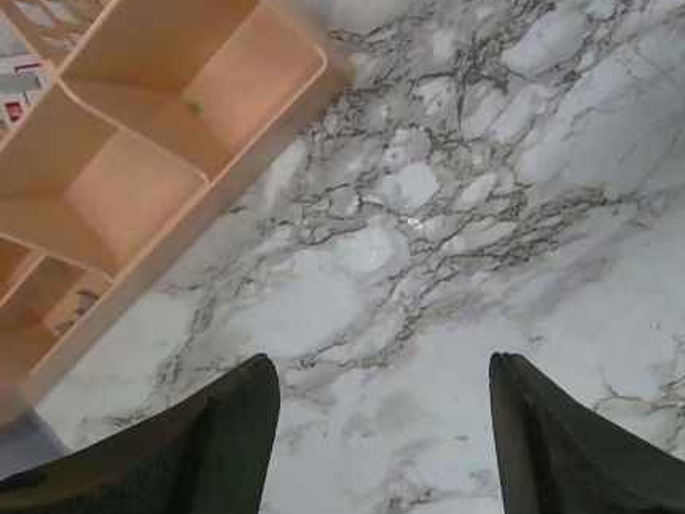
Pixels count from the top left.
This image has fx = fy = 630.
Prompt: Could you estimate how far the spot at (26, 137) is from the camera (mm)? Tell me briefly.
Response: Maybe 293 mm.

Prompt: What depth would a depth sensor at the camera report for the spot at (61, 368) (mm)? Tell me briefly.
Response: 401 mm or so.

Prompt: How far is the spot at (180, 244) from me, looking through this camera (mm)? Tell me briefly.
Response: Roughly 356 mm.

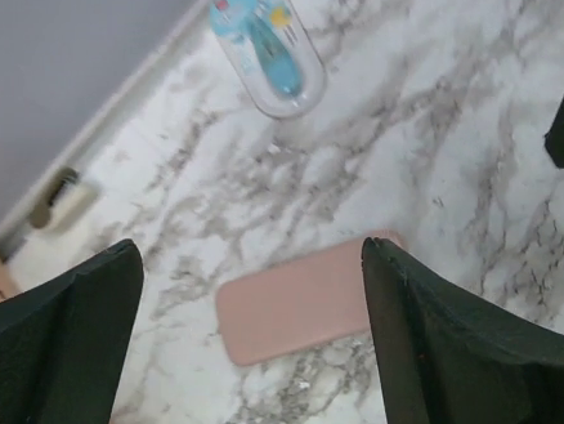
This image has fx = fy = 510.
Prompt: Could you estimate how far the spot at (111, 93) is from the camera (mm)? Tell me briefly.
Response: Maybe 528 mm.

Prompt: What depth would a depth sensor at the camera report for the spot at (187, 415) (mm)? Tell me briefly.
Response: 445 mm or so.

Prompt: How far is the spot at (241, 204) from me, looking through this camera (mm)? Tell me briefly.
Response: Roughly 463 mm.

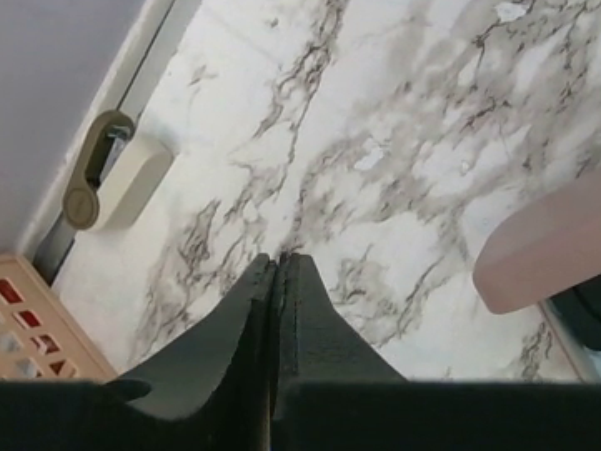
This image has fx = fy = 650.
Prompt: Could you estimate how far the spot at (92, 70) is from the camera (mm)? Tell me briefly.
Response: Maybe 375 mm.

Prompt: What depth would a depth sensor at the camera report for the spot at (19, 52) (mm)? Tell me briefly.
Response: 333 mm or so.

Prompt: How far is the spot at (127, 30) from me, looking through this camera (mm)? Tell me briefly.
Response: Roughly 372 mm.

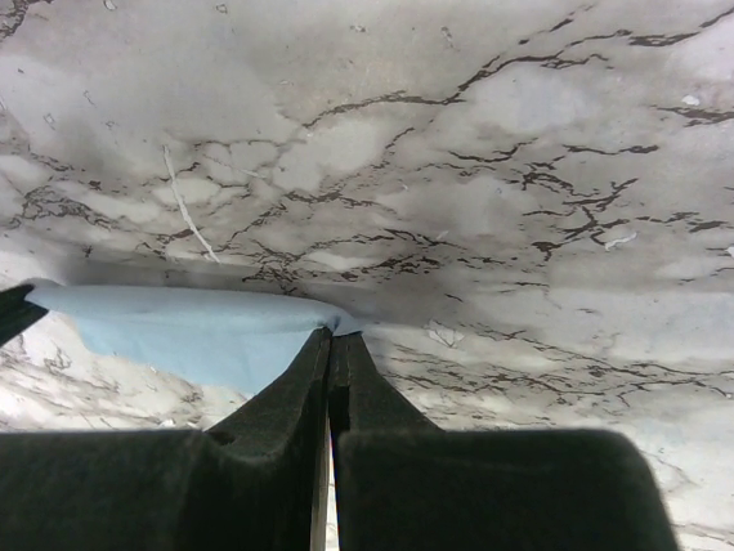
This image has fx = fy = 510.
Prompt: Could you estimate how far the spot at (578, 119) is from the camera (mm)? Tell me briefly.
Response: Maybe 98 mm.

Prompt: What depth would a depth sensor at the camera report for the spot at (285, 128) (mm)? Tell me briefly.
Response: 121 mm or so.

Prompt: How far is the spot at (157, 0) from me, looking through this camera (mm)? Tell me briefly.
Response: Roughly 110 mm.

